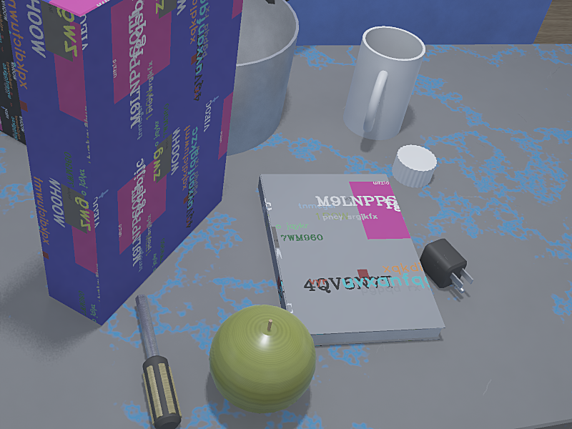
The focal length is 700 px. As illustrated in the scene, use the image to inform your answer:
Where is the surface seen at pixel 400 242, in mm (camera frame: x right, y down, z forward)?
(109, 26, 666)

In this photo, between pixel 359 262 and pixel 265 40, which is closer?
pixel 359 262

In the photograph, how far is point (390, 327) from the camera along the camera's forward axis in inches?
23.25

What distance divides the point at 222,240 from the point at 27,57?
0.936ft

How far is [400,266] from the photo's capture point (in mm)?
643

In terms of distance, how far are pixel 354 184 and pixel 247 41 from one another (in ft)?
0.809

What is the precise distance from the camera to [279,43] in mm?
799

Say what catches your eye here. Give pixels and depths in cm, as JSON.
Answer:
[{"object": "charger", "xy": [444, 264], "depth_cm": 63.7}, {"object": "screwdriver", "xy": [157, 375], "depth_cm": 52.3}, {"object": "cap", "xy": [414, 166], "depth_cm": 74.2}, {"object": "book", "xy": [346, 259], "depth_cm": 63.9}]

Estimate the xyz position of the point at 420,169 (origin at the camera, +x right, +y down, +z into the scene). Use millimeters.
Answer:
(143, -48, 740)

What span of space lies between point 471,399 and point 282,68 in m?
0.370

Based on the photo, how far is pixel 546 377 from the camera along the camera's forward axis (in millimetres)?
598

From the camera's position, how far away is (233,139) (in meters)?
0.733

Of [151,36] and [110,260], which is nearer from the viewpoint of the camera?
[151,36]

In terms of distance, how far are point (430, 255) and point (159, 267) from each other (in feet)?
0.820

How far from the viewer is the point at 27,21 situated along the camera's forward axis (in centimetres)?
39.9

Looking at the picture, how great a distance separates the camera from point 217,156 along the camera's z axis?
63.7 centimetres

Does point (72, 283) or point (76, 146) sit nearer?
point (76, 146)

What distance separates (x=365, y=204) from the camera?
0.698 metres
